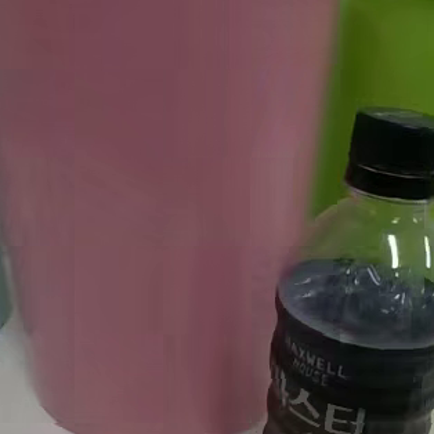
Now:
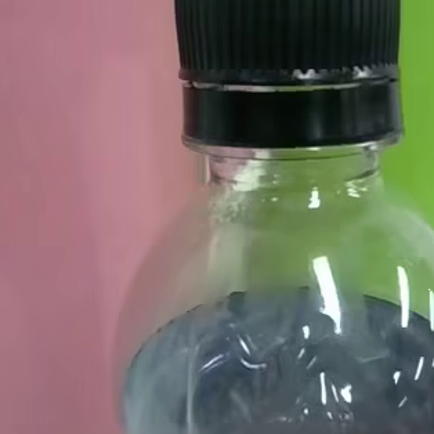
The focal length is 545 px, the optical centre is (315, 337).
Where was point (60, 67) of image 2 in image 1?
[268, 126]
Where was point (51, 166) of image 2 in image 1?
[254, 178]
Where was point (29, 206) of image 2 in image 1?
[240, 200]
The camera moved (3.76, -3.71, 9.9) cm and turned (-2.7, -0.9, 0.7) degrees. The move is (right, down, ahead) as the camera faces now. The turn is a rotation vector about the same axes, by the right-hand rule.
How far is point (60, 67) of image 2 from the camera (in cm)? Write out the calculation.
In image 1: (268, 126)
Lens distortion: small
Corrected for the turn = (268, 126) rotated by (2.7, 0.9, -0.7) degrees = (273, 97)
Parallax in x = 273 - 60 = 213 px
Pixels from centre = 273 - 315 = -42 px
Depth = (focal length * move right - pixels from centre * move ahead) / parallax = (545 * 3.76 - (-42) * 9.9) / 213 = (2049.2 - (-415.8)) / 213 = 2465 / 213 = 11.6 cm
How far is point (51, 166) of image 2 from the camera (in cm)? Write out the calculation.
In image 1: (254, 178)
Lens distortion: small
Corrected for the turn = (254, 178) rotated by (2.7, 0.9, -0.7) degrees = (260, 151)
Parallax in x = 260 - 51 = 209 px
Pixels from centre = 260 - 315 = -55 px
Depth = (focal length * move right - pixels from centre * move ahead) / parallax = (545 * 3.76 - (-55) * 9.9) / 209 = (2049.2 - (-544.5)) / 209 = 2593.7 / 209 = 12.4 cm
